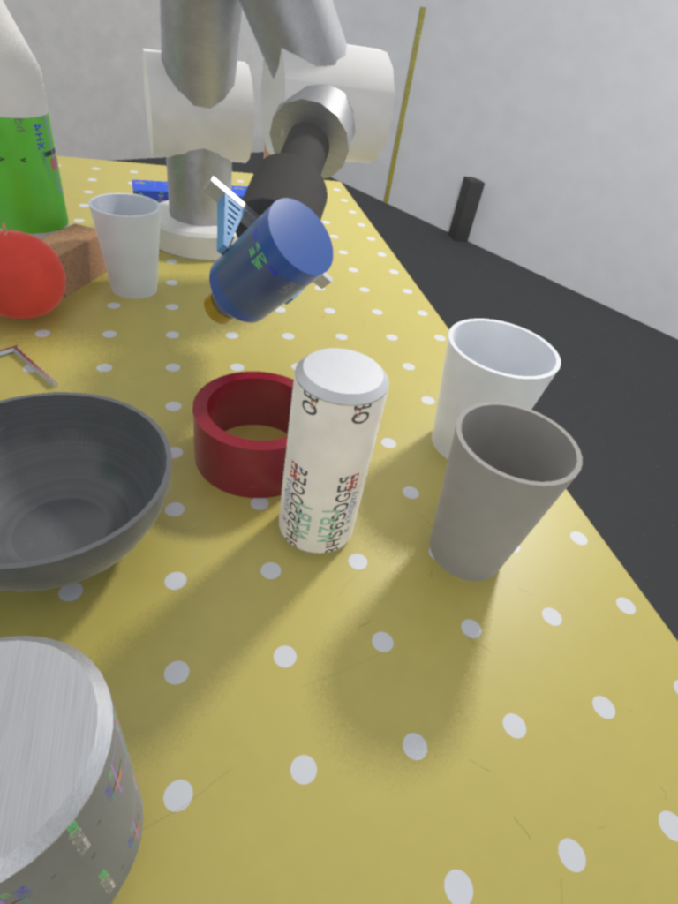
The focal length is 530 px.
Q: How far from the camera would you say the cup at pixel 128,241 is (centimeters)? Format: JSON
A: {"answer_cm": 54.1}
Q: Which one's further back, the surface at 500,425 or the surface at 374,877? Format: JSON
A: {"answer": "surface at 500,425"}
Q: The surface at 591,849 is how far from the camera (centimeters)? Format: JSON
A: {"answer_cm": 25.8}
